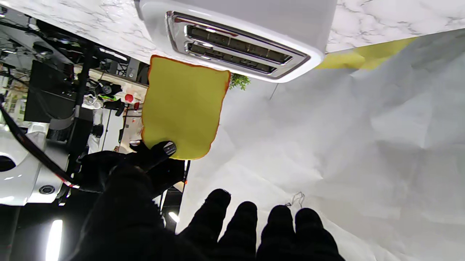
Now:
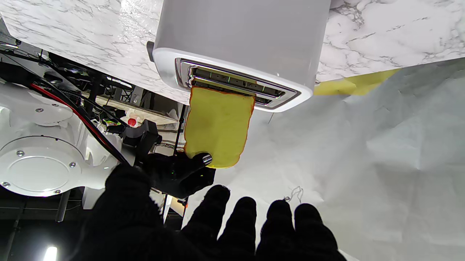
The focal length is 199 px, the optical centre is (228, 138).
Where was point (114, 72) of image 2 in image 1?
[106, 41]
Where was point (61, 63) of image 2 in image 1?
[51, 33]
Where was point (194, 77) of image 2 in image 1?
[190, 39]
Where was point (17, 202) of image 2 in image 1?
hidden
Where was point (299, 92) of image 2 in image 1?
[308, 57]
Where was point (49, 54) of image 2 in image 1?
[37, 22]
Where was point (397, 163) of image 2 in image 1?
[401, 141]
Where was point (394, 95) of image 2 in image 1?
[405, 70]
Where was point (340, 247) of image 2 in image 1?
[337, 222]
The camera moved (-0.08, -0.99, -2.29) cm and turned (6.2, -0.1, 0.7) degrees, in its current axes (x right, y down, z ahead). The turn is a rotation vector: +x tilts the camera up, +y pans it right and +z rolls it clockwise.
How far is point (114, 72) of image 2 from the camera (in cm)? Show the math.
Match in image 1: (106, 41)
Lens distortion: small
Without the rotation = (106, 41) rotated by (-6.2, 0.1, -0.7) degrees = (111, 68)
Shift in y = 68 - 72 = -4 px, too small to triangulate
Depth: about 81.6 cm
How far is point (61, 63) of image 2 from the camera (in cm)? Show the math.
Match in image 1: (51, 33)
Lens distortion: small
Without the rotation = (51, 33) rotated by (-6.2, 0.1, -0.7) degrees = (59, 61)
Shift in x = 59 - 61 = -2 px, too small to triangulate
Depth: about 112.1 cm
